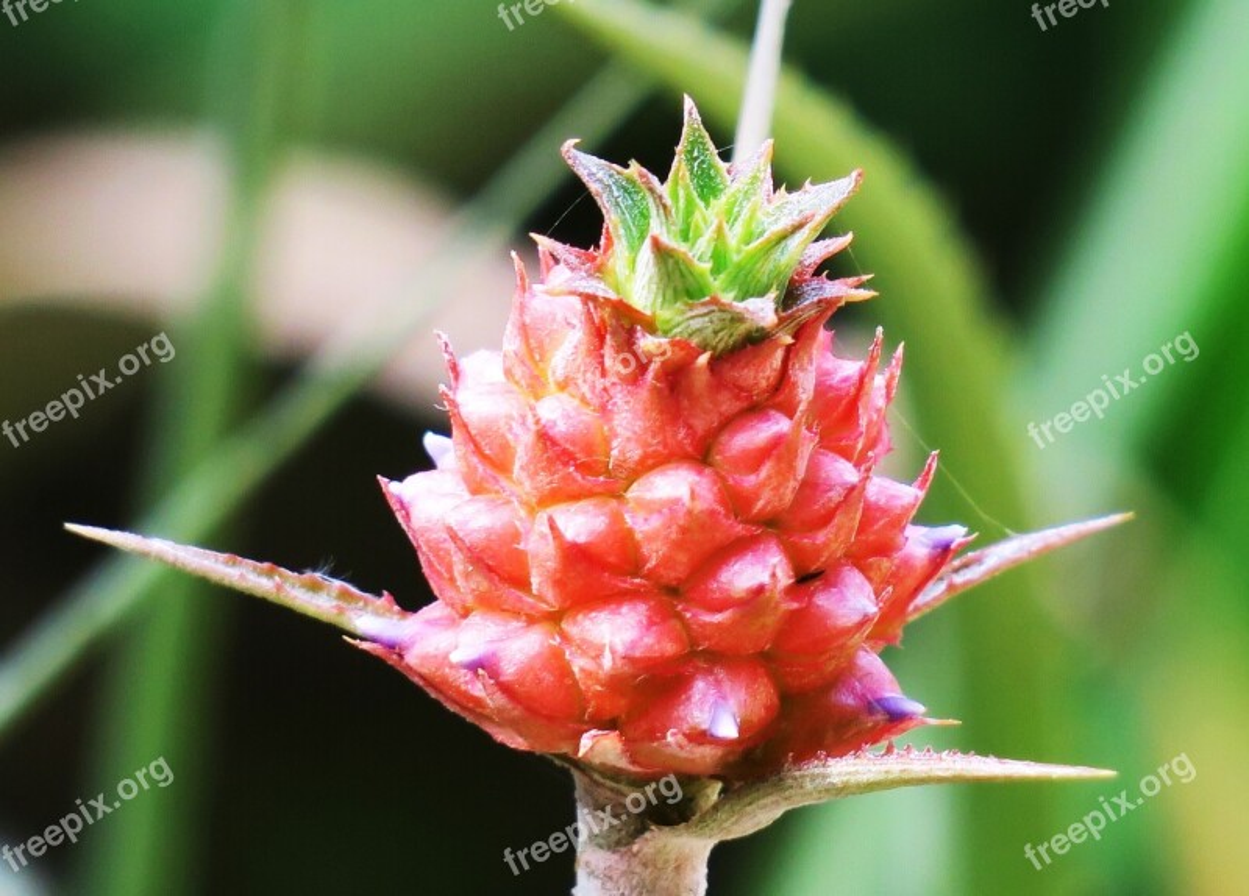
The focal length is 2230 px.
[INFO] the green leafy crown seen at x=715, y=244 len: 0.9 inches
